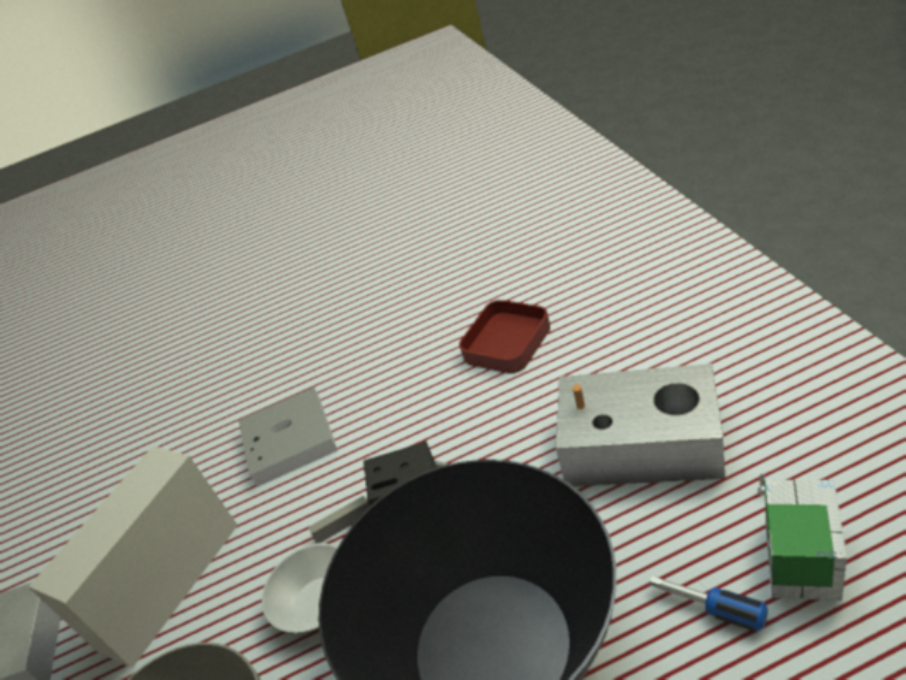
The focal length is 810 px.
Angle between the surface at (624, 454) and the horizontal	90 degrees
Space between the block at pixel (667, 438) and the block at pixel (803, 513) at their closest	6 cm
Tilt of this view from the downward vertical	51 degrees
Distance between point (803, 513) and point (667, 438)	14 cm
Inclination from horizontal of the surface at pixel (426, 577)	58 degrees
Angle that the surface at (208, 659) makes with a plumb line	12 degrees
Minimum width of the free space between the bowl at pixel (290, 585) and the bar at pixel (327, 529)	2 cm
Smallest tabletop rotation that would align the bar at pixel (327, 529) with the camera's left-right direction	27 degrees
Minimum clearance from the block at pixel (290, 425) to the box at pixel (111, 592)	5 cm
